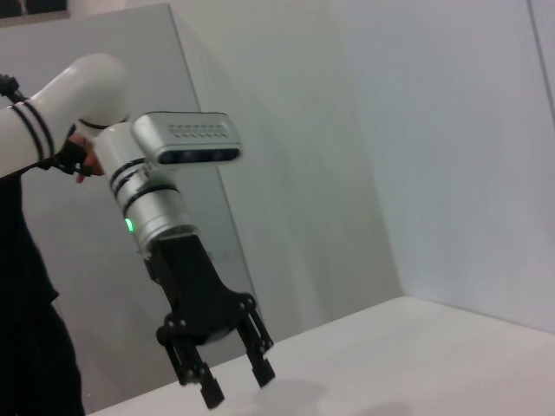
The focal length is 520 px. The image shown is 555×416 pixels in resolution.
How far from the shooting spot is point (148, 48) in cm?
200.3

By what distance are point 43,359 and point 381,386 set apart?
0.859m

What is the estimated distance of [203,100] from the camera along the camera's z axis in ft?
6.822

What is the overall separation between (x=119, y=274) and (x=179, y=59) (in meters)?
0.853

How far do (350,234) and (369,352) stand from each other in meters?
0.680

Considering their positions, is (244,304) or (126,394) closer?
(244,304)

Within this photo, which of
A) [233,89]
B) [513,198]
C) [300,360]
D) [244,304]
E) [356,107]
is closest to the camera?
[244,304]

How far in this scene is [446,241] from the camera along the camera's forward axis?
78.9 cm

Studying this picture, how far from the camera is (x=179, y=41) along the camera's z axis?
2076mm

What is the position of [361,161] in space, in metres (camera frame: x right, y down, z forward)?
(0.187, -0.117, 1.258)

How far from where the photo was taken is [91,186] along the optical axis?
6.248 ft

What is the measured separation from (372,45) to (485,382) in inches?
20.69

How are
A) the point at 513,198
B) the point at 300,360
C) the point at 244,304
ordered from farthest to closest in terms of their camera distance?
1. the point at 300,360
2. the point at 513,198
3. the point at 244,304

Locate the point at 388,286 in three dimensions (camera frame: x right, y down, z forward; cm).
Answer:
(26.0, 18.9, 130.4)

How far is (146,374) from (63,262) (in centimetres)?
52.7

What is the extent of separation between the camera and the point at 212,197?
226.4 cm

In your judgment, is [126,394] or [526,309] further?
[126,394]

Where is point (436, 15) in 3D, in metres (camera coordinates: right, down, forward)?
(0.200, -0.254, 0.689)

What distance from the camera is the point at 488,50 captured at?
24.43 inches

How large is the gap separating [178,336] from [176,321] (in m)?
0.014

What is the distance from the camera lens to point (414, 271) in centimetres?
89.7

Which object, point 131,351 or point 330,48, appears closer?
point 330,48

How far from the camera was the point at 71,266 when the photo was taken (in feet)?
6.217
